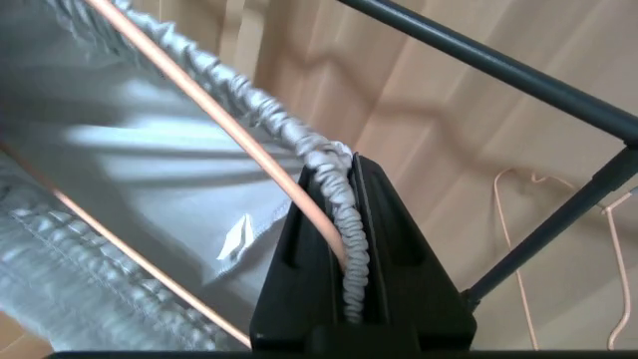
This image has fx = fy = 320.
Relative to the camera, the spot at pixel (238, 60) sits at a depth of 66.2 centimetres.
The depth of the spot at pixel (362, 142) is 64.0 centimetres.
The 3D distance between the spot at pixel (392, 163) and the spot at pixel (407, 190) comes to 6.5 centimetres.
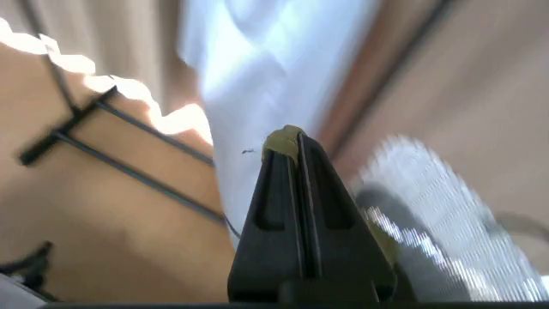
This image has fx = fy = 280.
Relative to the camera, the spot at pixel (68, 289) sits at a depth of 64.8 centimetres.
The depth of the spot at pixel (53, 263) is 66.6 centimetres.
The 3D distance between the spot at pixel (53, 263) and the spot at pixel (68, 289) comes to 7.6 centimetres.
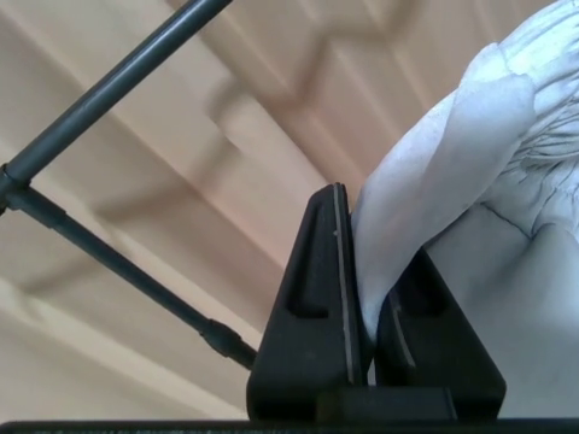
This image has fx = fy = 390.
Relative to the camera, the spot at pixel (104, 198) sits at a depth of 56.9 centimetres.
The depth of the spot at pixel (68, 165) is 54.1 centimetres.
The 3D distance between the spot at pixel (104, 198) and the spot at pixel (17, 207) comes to 17.5 centimetres.
